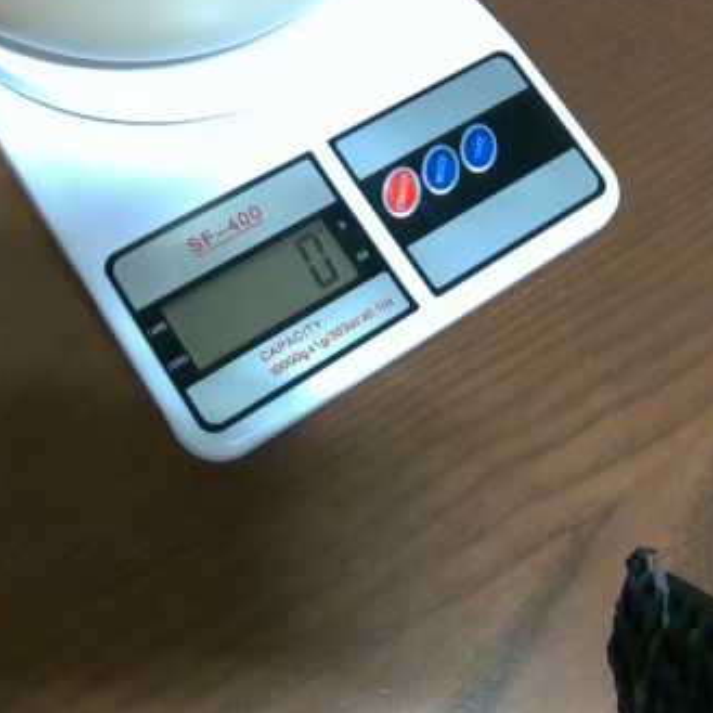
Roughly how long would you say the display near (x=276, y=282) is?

2 inches.

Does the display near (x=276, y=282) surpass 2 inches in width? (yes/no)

No.

